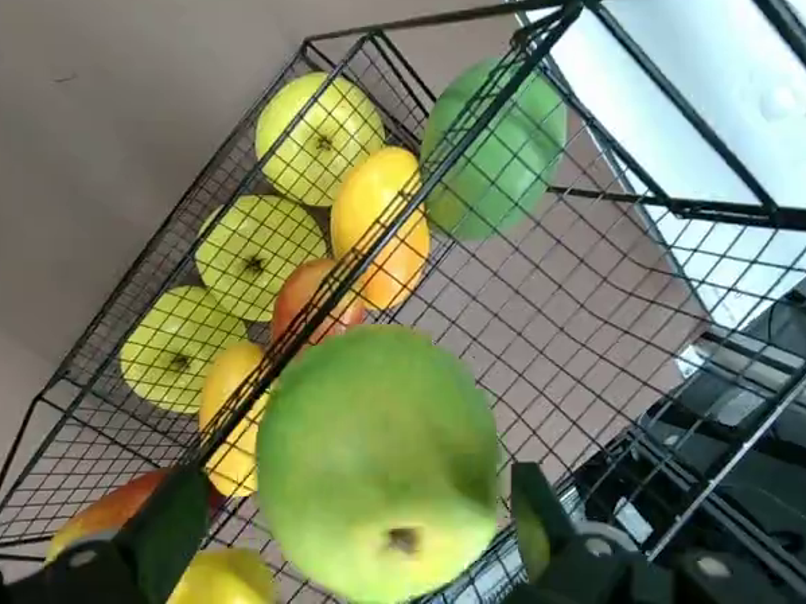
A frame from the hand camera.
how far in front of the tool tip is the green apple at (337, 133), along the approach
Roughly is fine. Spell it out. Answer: twenty-seven centimetres
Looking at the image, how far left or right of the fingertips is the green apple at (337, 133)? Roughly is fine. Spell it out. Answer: three centimetres to the left
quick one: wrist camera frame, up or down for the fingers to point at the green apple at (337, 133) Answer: up
